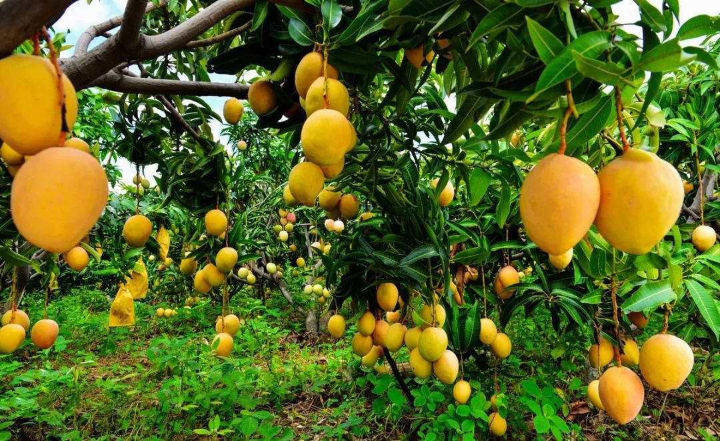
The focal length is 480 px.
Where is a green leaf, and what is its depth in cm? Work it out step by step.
Location: (569, 61)
Opposite edges: (528, 100), (606, 32)
Apparent size = √((606 - 528)² + (100 - 32)²) = 103 px
Actual size ≈ 11.4 cm
Distance from the camera = focal length · actual size / apparent size = 480 · 11.4 / 103 = 53.1 cm
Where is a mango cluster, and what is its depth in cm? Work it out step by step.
Location: (320, 128)
Opposite edges: (314, 205), (321, 55)
Apparent size = √((321 - 314)² + (205 - 55)²) = 150 px
Actual size ≈ 25.0 cm
Distance from the camera = focal length · actual size / apparent size = 480 · 25.0 / 150 = 80.0 cm
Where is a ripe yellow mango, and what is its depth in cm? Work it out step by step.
Location: (638, 201)
Opposite edges: (625, 251), (650, 153)
Apparent size = √((650 - 625)² + (251 - 153)²) = 101 px
Actual size ≈ 11.7 cm
Distance from the camera = focal length · actual size / apparent size = 480 · 11.7 / 101 = 55.6 cm
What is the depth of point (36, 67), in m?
0.535
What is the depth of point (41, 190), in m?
0.534
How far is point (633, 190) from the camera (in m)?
0.548
